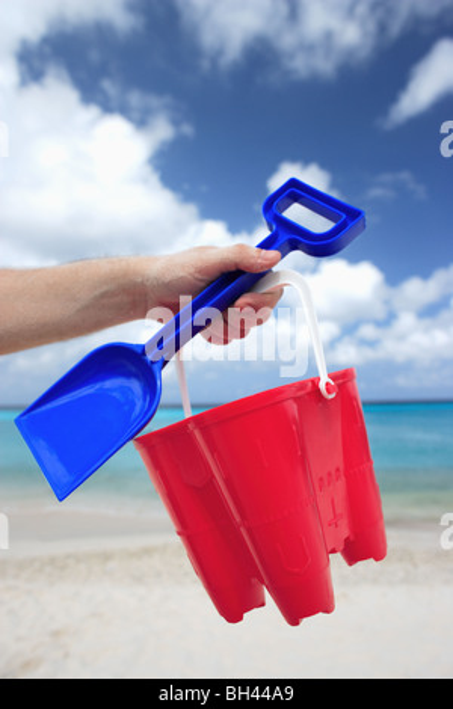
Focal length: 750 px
The span of the bucket rim at x=243, y=406 along its longest direction is 17.3cm.
The Euclidean distance from the red plastic bucket at x=271, y=494 to the bucket rim at x=243, y=406 measures 7.2cm.
The width of the red plastic bucket at x=271, y=494 is 20.6cm.
